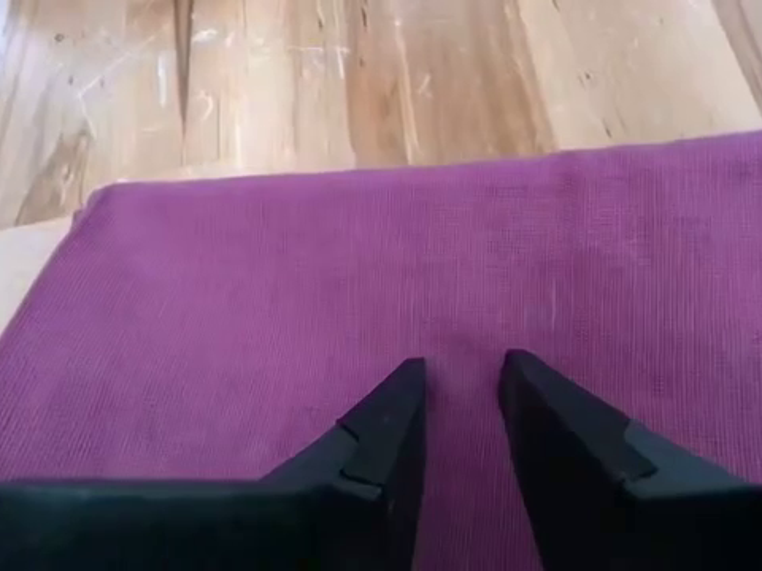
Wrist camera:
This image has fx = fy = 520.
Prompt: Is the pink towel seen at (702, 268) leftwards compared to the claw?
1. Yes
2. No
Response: 2

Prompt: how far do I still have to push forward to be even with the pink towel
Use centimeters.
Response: 0.9 centimetres

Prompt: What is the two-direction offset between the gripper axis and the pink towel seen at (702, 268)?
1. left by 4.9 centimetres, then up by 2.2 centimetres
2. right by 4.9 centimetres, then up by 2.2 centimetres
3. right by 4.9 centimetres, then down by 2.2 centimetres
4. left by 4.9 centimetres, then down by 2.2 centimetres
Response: 2

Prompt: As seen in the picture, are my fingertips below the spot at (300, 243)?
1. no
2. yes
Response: 2

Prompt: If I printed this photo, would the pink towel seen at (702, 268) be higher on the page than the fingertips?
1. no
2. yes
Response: 2

